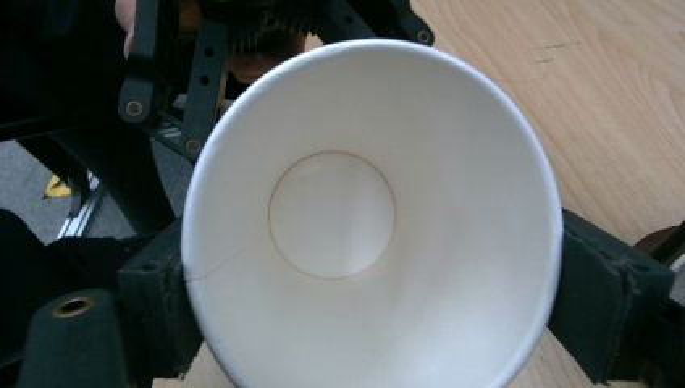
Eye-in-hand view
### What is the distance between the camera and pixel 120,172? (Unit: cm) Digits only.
41.7

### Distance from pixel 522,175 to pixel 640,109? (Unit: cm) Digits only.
25.6

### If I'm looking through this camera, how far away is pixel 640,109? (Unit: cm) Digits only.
25.1

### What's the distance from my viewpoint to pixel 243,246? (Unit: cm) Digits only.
8.6

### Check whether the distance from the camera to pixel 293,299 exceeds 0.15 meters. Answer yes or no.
No.

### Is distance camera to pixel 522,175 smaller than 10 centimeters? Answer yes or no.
Yes.

